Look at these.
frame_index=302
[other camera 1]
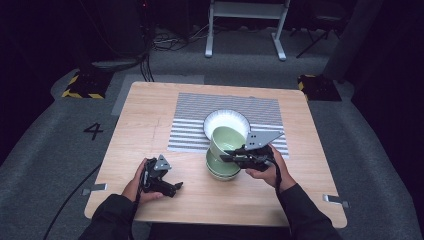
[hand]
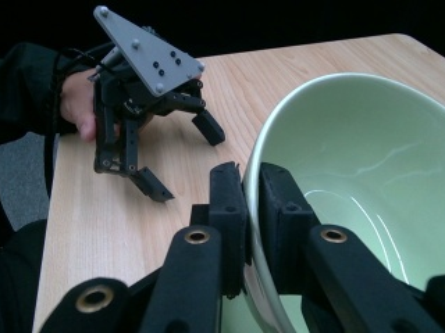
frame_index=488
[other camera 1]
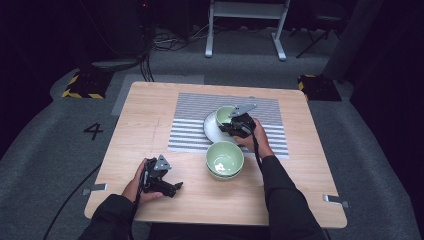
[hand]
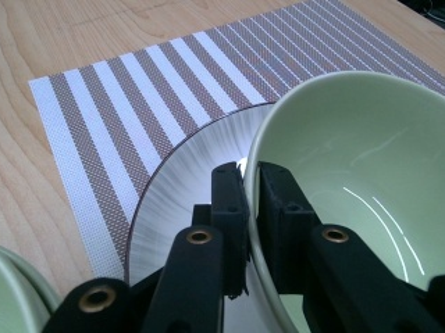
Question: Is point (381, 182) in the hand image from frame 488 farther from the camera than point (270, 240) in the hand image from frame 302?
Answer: yes

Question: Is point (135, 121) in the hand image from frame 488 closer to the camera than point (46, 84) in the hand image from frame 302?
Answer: yes

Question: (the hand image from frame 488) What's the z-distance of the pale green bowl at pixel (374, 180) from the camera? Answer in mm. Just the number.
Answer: 158

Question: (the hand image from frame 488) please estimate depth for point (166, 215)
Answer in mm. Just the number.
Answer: 154

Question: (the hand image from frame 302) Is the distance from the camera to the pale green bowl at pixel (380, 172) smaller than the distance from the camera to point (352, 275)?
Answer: no

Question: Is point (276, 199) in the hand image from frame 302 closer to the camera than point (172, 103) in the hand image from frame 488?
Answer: yes

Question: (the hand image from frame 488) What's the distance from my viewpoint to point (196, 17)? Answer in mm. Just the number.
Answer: 285

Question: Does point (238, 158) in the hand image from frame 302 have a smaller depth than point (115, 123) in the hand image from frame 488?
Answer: no

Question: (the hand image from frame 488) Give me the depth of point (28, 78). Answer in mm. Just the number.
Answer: 233

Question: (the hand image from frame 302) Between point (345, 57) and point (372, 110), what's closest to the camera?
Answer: point (372, 110)

